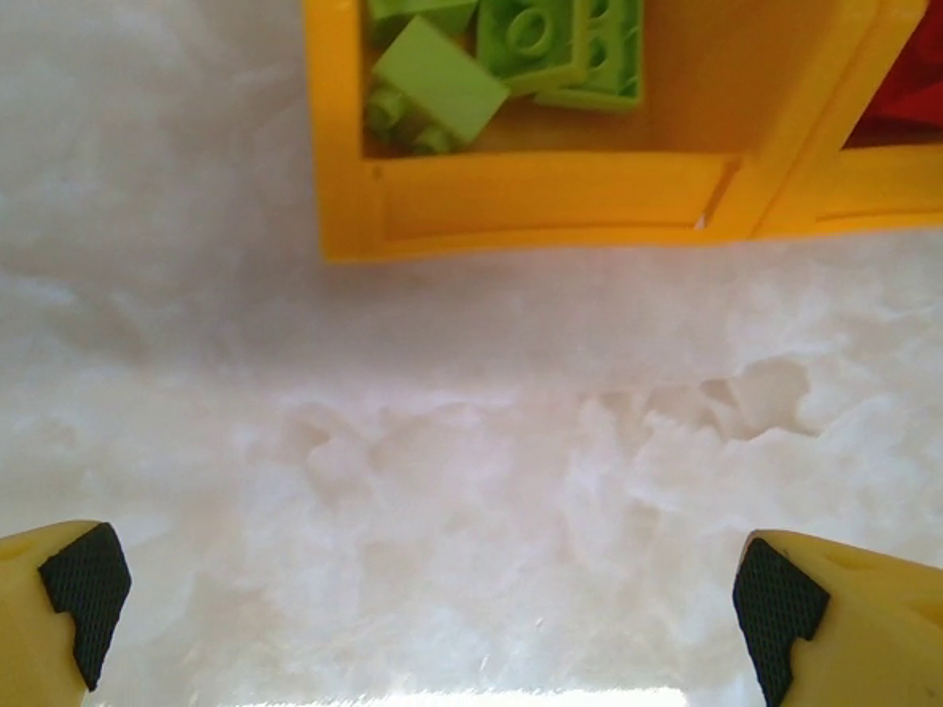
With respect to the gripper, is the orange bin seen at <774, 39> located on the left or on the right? Right
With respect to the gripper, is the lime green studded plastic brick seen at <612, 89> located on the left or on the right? Right
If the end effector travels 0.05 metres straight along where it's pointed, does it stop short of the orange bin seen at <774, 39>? Yes
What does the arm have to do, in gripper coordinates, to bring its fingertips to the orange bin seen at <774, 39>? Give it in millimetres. 80 millimetres right / 70 millimetres up / 89 millimetres forward
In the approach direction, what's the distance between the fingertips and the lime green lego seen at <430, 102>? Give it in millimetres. 100 millimetres
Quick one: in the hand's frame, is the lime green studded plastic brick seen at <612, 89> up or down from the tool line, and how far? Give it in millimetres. 54 millimetres up
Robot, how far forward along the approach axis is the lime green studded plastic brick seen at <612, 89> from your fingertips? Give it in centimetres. 13.6 centimetres
